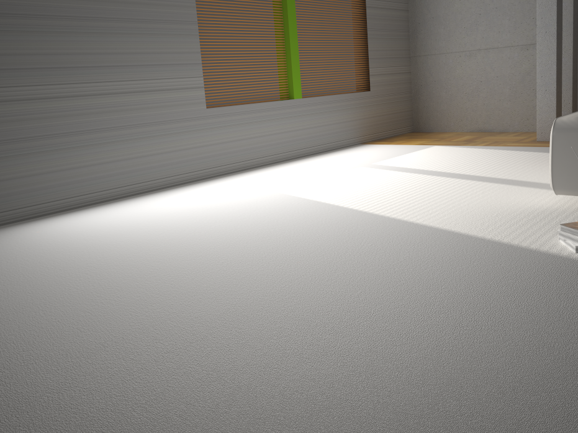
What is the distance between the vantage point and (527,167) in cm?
452

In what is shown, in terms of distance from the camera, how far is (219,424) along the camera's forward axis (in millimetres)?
1407

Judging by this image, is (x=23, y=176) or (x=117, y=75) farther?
(x=117, y=75)

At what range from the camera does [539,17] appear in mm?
5705

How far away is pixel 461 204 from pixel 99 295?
223cm

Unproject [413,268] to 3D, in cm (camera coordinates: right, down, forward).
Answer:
(54, 22, 240)

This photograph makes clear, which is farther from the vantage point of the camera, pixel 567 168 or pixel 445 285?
pixel 567 168

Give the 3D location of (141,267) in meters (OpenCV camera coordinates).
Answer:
(-0.72, 0.25, 2.70)

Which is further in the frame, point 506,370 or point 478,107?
point 478,107

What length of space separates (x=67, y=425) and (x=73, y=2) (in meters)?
3.57

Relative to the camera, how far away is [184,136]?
498 centimetres

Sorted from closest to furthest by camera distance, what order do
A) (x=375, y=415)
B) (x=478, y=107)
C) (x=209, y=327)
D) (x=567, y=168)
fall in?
(x=375, y=415)
(x=209, y=327)
(x=567, y=168)
(x=478, y=107)

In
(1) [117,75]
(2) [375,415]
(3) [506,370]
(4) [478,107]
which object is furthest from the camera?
(4) [478,107]

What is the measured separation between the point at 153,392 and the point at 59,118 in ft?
10.2

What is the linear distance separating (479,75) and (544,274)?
18.5 feet

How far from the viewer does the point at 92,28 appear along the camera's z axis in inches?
166

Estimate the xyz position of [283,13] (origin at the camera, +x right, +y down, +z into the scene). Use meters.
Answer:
(-0.06, -2.22, 5.87)

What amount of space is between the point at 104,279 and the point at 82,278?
0.12 metres

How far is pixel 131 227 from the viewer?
3.54 meters

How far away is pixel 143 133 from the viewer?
15.3ft

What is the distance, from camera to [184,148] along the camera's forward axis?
500cm

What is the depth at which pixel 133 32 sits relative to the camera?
14.7ft

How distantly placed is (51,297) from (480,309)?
1.75m
